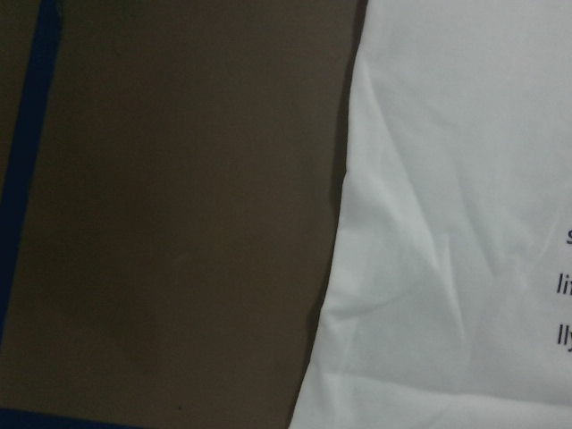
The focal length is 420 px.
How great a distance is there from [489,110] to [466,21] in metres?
0.038

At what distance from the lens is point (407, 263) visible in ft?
0.576

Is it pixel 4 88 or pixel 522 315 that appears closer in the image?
pixel 4 88

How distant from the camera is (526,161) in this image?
179 mm

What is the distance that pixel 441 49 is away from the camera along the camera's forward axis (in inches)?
6.79

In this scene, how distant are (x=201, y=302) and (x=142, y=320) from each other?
0.024m

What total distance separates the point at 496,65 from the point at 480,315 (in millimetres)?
107

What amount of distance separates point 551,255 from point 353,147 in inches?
3.95

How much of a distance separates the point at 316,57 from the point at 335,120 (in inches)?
1.03

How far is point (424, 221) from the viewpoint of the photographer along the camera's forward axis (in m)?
0.175

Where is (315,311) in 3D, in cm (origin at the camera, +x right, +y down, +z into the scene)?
(1.2, 4.0, 17.4)

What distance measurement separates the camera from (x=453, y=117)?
0.175 meters

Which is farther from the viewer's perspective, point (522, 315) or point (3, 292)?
point (522, 315)

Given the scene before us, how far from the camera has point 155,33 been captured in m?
0.163

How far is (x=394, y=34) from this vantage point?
170 mm

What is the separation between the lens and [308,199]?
0.171 meters

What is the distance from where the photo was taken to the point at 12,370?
162 mm

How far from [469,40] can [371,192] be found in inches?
3.00

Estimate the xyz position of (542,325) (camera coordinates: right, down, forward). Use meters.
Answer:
(0.113, 0.048, 0.183)

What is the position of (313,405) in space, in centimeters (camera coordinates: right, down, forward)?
(1.1, 7.9, 17.4)
